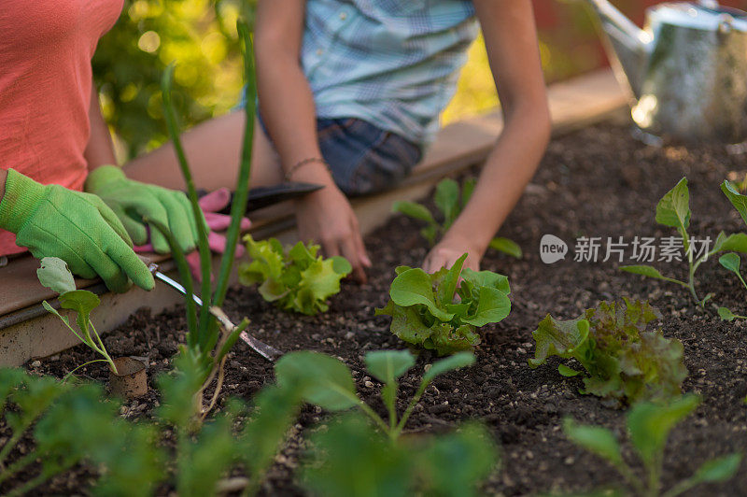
The distance of the denim shorts seen at (364, 155) from the green gardening glove seen at (145, 206) is about 31.6 cm.
The camera's distance to the green gardening glove seen at (145, 206) is greater than its distance to the young seedling sprout seen at (342, 386) by 30.3 cm.
The red leaf lettuce plant seen at (615, 353) appears at a camera distance of 98.5 cm.
The camera sees the denim shorts at a depth of 140.2 cm.
The distance between the lens and the point at (40, 158) is 117.3 cm.
The depth of the point at (694, 42) minus the depth of the point at (600, 354) comes out to 68.1 cm.
